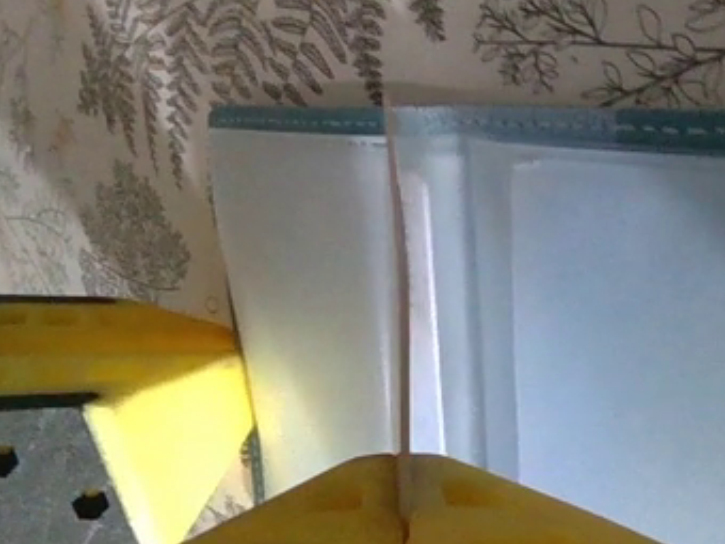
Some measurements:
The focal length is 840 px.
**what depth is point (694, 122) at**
9.8 cm.

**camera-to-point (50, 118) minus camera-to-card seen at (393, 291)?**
12.8 cm.

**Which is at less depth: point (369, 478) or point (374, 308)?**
Point (369, 478).

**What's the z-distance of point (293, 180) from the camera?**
15.8 cm.

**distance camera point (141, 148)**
22.1 cm.

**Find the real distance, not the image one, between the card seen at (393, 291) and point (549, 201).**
3.6 cm.

